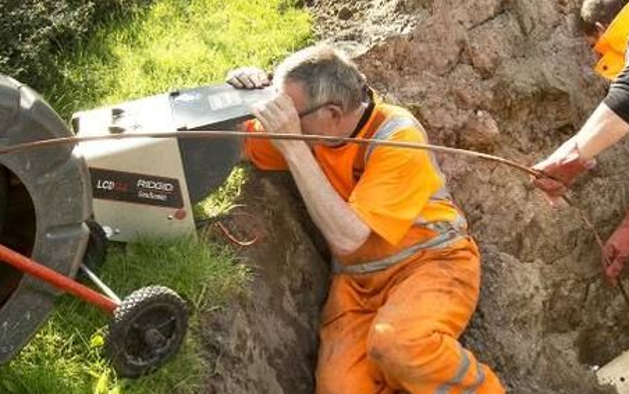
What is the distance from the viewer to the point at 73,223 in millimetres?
4512

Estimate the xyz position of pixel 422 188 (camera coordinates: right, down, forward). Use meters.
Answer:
(0.42, -0.03, 5.25)

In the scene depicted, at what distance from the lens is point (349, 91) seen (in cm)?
513

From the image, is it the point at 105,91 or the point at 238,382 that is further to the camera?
the point at 105,91

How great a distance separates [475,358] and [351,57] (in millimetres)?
2000

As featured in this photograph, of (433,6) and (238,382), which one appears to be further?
(433,6)

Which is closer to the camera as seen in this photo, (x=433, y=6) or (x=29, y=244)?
(x=29, y=244)

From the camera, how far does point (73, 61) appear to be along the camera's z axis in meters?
7.15

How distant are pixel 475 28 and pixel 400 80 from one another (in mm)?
610

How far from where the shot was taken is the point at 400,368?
5039mm

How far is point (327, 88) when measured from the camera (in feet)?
16.7

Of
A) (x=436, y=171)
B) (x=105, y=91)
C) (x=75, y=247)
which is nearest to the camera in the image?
(x=75, y=247)

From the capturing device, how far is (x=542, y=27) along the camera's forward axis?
7428mm

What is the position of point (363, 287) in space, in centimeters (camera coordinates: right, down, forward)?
(21, 38, 555)

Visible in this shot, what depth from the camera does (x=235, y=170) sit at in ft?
19.3

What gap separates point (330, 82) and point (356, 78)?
0.47 feet

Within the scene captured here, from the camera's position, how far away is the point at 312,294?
5.90 m

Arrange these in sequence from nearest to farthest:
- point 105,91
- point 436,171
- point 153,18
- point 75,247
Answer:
point 75,247 < point 436,171 < point 105,91 < point 153,18

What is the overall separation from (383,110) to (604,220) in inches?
93.9

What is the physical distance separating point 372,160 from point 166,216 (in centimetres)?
83

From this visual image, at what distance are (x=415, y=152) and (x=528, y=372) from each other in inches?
50.2

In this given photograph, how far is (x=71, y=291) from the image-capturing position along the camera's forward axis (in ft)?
14.5

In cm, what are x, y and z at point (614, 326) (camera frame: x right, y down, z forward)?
(166, 72, 738)
